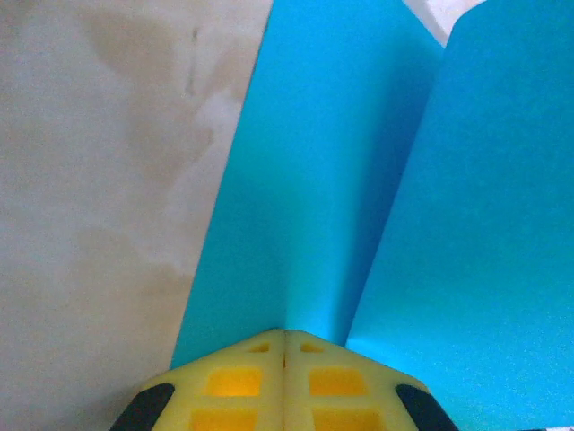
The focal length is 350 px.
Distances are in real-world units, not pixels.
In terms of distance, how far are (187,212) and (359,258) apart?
0.06 metres

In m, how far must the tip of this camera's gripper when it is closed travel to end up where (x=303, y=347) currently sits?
0.01

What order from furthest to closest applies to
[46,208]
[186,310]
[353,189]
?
[353,189]
[186,310]
[46,208]

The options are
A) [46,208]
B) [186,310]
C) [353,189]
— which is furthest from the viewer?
[353,189]

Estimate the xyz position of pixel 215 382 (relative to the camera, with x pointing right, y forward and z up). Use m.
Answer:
(-0.013, 0.070, -0.033)

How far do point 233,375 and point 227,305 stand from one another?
14 mm

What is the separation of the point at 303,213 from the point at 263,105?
2.8 cm

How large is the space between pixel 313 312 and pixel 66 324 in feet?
0.21

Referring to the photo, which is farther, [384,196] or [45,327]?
[384,196]

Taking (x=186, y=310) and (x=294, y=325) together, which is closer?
(x=186, y=310)

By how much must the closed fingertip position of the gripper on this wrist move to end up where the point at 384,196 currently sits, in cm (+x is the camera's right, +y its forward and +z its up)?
(2.9, 0.7, 4.1)

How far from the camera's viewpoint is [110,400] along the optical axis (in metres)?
0.06

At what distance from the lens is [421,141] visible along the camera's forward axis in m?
0.08

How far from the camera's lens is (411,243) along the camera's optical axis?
0.08 metres

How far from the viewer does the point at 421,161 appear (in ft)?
0.27

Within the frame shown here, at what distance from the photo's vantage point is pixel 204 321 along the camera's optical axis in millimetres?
70

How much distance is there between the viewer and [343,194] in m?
0.09

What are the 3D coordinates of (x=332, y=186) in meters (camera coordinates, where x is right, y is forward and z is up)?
(0.012, 0.081, 0.007)

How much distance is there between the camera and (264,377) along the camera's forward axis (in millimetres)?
68

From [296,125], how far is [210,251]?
2.8 cm

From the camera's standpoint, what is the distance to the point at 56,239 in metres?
0.04

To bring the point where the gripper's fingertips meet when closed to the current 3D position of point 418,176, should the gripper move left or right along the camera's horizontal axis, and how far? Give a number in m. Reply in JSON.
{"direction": "right", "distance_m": 0.031}

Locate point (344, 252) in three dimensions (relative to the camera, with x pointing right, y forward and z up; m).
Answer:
(0.018, 0.098, -0.009)

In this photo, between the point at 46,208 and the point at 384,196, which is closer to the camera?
the point at 46,208

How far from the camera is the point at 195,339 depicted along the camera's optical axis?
0.230ft

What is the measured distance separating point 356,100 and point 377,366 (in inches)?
2.15
